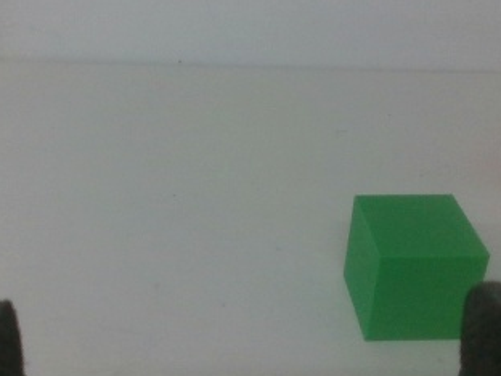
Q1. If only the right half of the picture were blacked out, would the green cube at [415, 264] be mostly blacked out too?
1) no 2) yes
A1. 2

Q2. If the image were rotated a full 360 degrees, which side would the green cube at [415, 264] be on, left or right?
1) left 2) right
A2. 2

